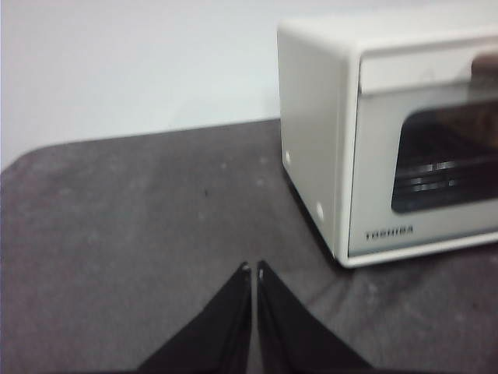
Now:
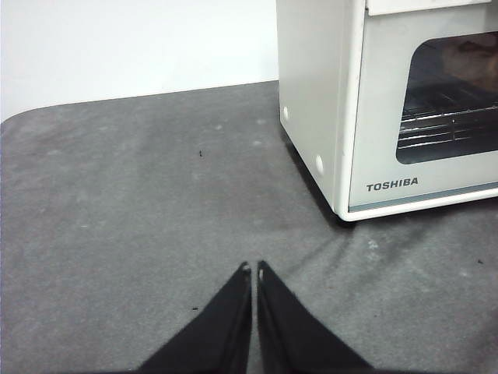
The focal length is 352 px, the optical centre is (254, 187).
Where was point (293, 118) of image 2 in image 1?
[295, 163]
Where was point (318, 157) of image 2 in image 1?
[319, 204]
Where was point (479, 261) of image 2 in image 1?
[474, 305]
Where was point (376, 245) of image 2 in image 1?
[375, 289]
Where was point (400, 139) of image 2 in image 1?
[394, 191]
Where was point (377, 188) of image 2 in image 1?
[374, 236]
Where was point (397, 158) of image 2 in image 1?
[392, 209]
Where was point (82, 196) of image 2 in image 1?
[93, 237]
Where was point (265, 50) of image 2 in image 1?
[267, 90]
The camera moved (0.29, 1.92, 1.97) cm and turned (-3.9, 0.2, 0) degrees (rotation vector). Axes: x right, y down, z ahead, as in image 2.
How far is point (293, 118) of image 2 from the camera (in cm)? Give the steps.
In image 1: (295, 163)
Lens distortion: small
Corrected for the turn = (295, 163) rotated by (3.9, -0.2, 0) degrees = (294, 139)
Disparity in y = 139 - 118 = 21 px
Pixels from centre = 139 - 187 = -48 px
Depth = (focal length * move down - pixels from centre * move ahead) / disparity = (352 * 1.92 - (-48) * 1.97) / 21 = (675.84 - (-94.56)) / 21 = 770.4 / 21 = 36.7 cm
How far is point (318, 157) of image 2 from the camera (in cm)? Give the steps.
In image 1: (319, 204)
Lens distortion: small
Corrected for the turn = (319, 204) rotated by (3.9, -0.2, 0) degrees = (318, 180)
Disparity in y = 180 - 157 = 23 px
Pixels from centre = 180 - 187 = -7 px
Depth = (focal length * move down - pixels from centre * move ahead) / disparity = (352 * 1.92 - (-7) * 1.97) / 23 = (675.84 - (-13.79)) / 23 = 689.63 / 23 = 30.0 cm
